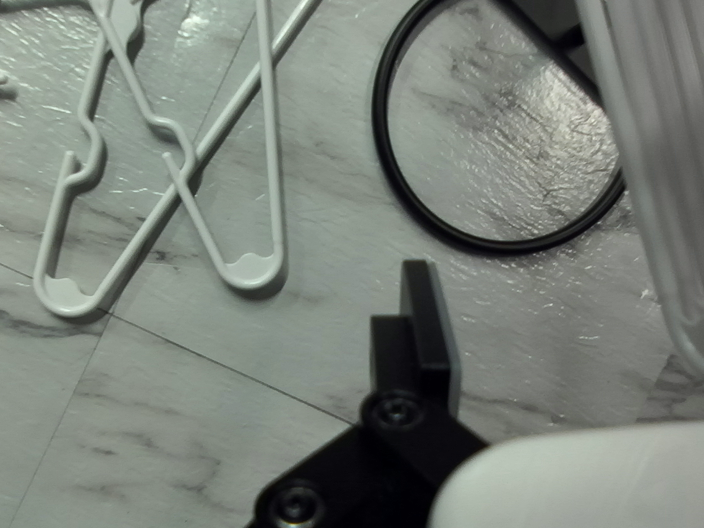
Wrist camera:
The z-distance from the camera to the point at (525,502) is 0.07 metres.
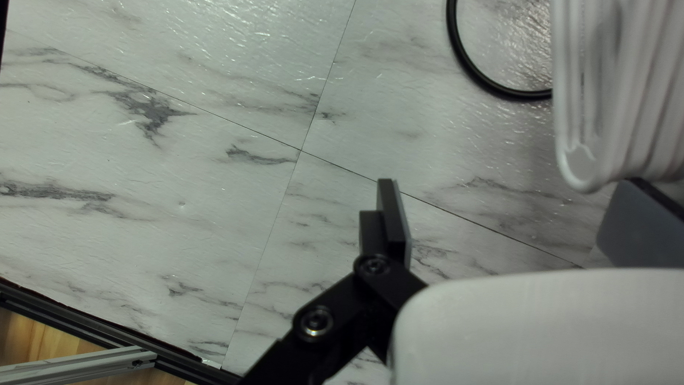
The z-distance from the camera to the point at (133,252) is 0.42 metres.
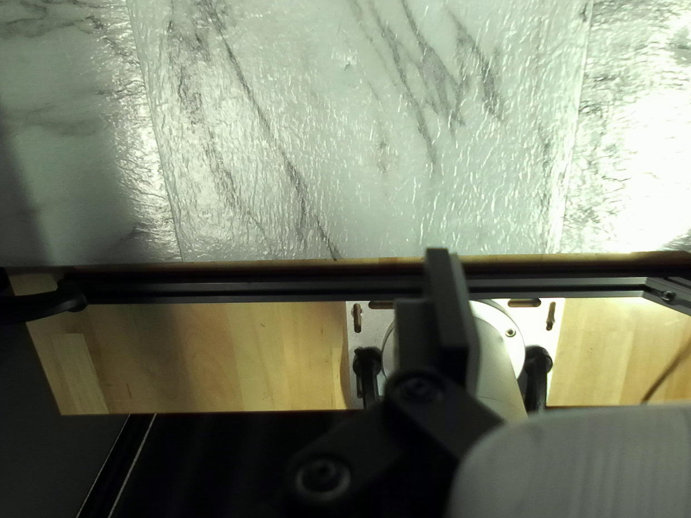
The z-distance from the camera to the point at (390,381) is 0.11 metres.
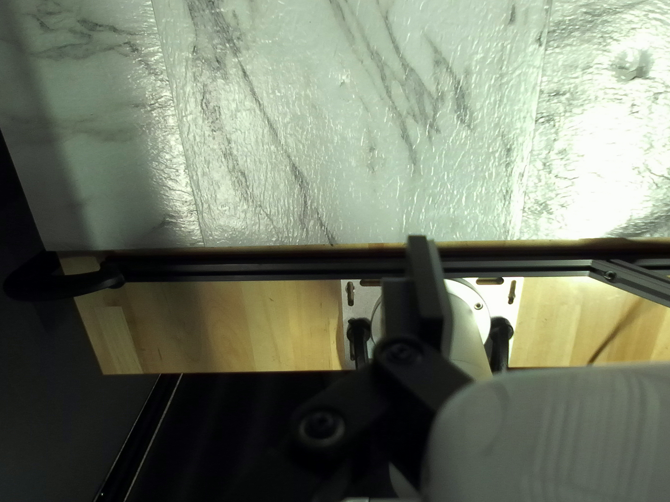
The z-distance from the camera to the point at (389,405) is 0.10 metres.
